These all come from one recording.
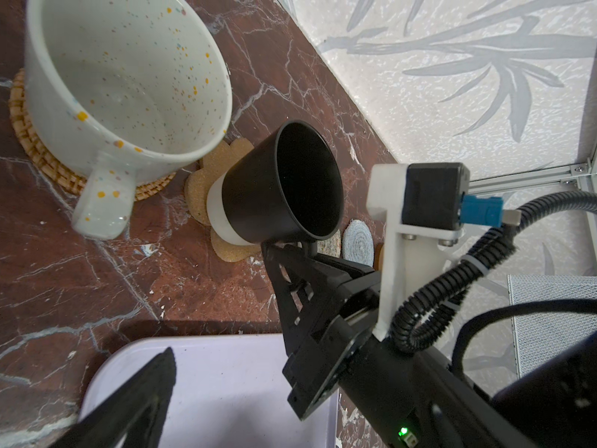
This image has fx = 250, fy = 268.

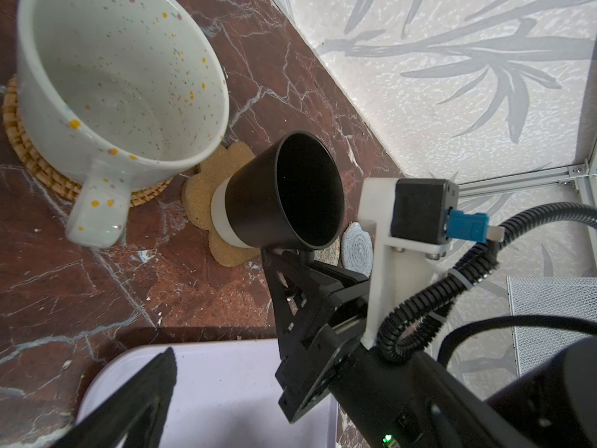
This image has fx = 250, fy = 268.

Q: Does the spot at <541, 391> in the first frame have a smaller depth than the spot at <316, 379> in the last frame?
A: yes
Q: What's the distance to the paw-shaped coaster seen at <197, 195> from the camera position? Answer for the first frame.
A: 23.4 centimetres
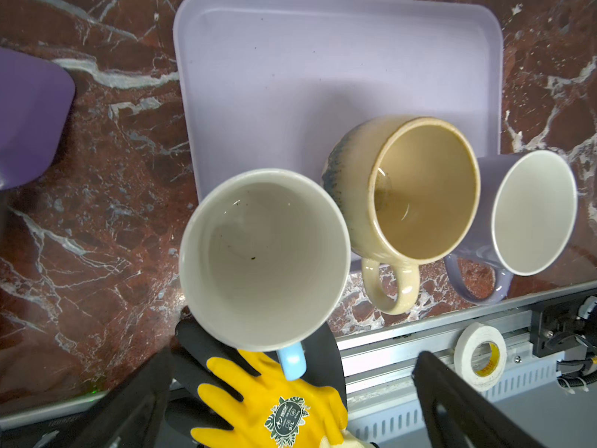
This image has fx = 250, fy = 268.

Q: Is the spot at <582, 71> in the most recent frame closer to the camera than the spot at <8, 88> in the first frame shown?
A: no
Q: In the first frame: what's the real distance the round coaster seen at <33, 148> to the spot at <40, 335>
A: 11.0 centimetres
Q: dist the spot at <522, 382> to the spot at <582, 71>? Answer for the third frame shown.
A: 37.7 centimetres
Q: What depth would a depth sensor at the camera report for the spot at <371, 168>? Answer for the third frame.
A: 14.5 centimetres
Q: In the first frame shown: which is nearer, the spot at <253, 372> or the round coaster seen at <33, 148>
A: the round coaster seen at <33, 148>
